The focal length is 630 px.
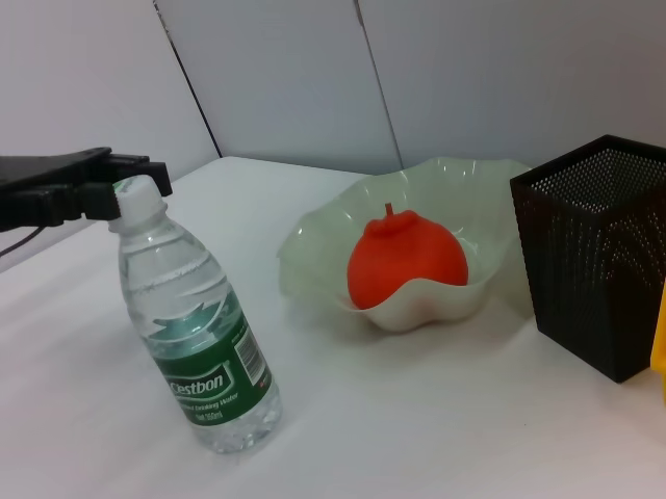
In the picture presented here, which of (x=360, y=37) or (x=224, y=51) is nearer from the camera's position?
(x=360, y=37)

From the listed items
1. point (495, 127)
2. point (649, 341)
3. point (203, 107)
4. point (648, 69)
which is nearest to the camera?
point (649, 341)

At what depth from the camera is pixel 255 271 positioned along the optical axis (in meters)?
0.623

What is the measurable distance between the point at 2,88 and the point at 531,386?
76.0 cm

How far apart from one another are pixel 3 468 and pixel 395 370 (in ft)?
0.975

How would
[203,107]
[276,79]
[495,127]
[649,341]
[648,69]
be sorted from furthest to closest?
1. [203,107]
2. [276,79]
3. [495,127]
4. [648,69]
5. [649,341]

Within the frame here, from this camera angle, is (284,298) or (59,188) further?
(284,298)

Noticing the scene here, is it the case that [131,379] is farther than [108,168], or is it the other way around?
[131,379]

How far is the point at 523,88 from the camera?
0.565m

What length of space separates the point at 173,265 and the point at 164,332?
0.039 metres

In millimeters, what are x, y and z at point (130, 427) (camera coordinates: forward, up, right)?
(461, -129, -152)

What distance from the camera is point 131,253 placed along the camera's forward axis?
35.2 cm

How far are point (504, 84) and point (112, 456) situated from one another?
0.446 m

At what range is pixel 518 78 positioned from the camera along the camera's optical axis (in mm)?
563

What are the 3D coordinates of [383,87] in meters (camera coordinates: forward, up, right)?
(0.692, 0.179, 0.048)

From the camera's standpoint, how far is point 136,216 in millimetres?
344

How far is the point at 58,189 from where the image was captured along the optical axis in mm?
355

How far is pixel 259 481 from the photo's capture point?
1.225 ft

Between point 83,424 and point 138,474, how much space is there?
3.78 inches

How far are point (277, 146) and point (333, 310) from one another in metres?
0.453

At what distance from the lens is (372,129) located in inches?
29.32

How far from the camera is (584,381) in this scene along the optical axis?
1.197 feet

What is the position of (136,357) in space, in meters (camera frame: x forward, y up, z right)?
(0.547, -0.092, -0.175)
